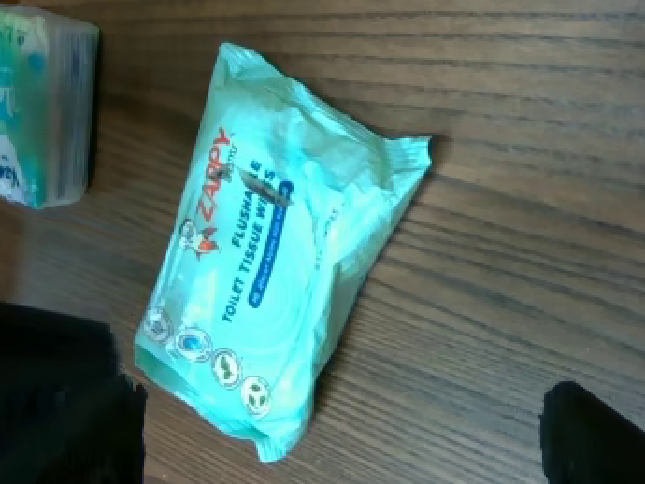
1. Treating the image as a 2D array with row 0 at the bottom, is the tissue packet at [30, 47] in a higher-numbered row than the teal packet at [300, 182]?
yes
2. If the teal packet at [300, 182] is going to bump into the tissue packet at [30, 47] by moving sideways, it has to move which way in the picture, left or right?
left
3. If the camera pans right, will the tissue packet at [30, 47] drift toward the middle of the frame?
no
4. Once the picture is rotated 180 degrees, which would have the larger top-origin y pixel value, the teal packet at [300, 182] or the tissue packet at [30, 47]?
the tissue packet
